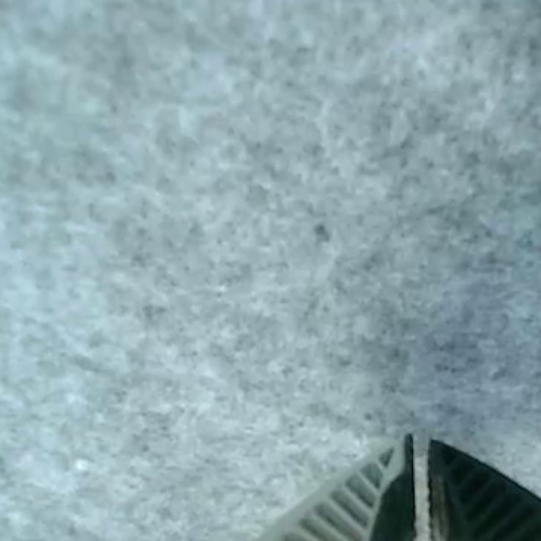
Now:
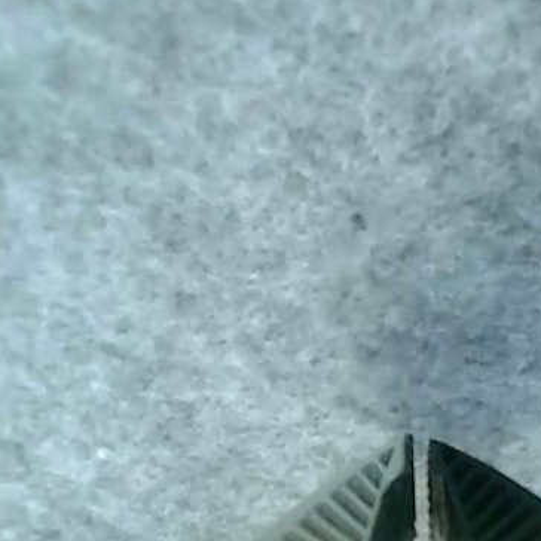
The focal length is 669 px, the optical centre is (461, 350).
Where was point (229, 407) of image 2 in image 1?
[204, 418]
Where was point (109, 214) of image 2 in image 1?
[75, 231]
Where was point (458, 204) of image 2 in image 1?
[420, 213]
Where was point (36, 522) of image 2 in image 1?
[20, 533]
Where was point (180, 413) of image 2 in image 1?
[156, 425]
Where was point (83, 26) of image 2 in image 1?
[40, 47]
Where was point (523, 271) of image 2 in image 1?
[489, 278]
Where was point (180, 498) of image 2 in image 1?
[161, 507]
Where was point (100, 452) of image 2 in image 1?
[78, 464]
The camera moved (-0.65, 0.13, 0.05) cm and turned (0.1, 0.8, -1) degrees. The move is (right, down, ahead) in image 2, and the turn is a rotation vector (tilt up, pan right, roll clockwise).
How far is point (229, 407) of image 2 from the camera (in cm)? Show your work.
Match in image 1: (204, 418)
Lens distortion: small
Without the rotation = (204, 418) rotated by (-0.1, -0.8, 1) degrees = (192, 415)
Parallax in x = 192 - 229 = -37 px
Pixels from centre = 192 - 461 = -269 px
Depth = (focal length * move right - pixels from centre * move ahead) / parallax = (669 * (-0.65) - (-269) * 0.05) / (-37) = (-434.85 - (-13.45)) / (-37) = -421.4 / (-37) = 11.4 cm
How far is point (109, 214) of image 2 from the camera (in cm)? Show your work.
Match in image 1: (75, 231)
Lens distortion: small
Without the rotation = (75, 231) rotated by (-0.1, -0.8, 1) degrees = (65, 224)
Parallax in x = 65 - 109 = -44 px
Pixels from centre = 65 - 461 = -396 px
Depth = (focal length * move right - pixels from centre * move ahead) / parallax = (669 * (-0.65) - (-396) * 0.05) / (-44) = (-434.85 - (-19.8)) / (-44) = -415.05 / (-44) = 9.4 cm
